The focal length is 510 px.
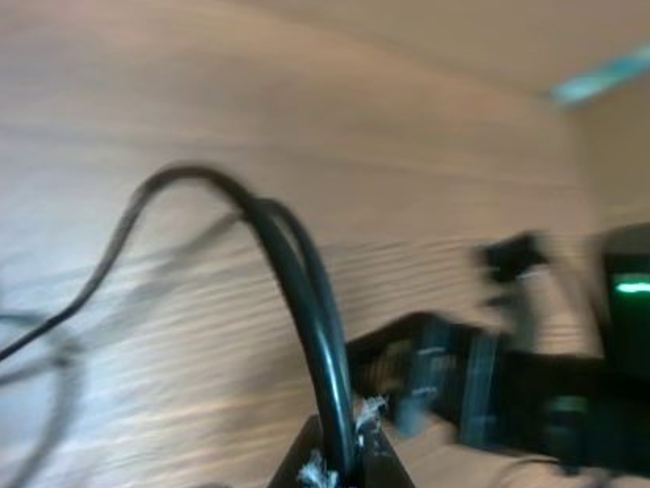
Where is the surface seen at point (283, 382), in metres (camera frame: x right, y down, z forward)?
(-0.035, 0.118, 0.436)

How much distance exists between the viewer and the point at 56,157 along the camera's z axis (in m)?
0.377

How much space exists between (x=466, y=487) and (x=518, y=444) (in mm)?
308

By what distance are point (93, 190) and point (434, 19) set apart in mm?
449

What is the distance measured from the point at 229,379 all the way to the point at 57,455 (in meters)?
0.127

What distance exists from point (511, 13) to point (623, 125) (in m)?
0.359

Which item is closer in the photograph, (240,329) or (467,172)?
(240,329)

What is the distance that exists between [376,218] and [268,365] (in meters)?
0.207

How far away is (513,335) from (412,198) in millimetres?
320

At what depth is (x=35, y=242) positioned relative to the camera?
354mm

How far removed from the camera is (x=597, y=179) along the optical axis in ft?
2.915

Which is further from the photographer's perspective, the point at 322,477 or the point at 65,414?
the point at 65,414

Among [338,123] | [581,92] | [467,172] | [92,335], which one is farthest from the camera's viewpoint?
[581,92]

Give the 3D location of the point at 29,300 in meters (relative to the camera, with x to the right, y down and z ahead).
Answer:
(-0.193, 0.037, 0.342)

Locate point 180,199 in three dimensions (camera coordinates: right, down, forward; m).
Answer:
(-0.117, -0.036, 0.426)

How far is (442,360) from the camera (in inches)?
10.72

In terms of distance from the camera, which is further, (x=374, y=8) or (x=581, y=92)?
(x=581, y=92)

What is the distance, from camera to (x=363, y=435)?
82mm

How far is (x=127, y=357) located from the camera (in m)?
0.368

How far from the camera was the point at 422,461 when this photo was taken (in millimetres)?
505

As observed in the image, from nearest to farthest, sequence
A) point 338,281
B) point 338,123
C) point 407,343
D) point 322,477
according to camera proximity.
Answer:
point 322,477
point 407,343
point 338,281
point 338,123

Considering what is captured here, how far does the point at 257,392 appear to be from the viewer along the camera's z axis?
41.9 centimetres

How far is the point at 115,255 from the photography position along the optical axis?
0.383 metres
